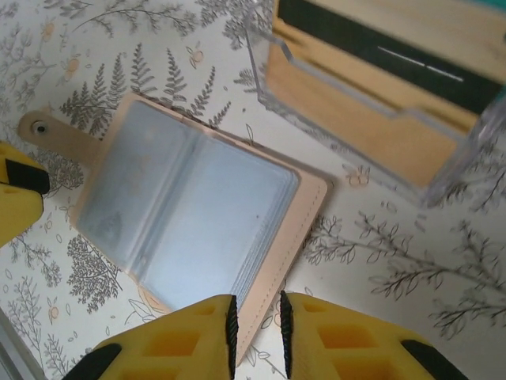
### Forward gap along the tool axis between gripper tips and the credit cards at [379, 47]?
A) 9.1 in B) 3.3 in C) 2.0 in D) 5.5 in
C

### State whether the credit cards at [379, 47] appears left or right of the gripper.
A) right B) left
A

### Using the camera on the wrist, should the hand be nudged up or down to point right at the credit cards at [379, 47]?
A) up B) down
A

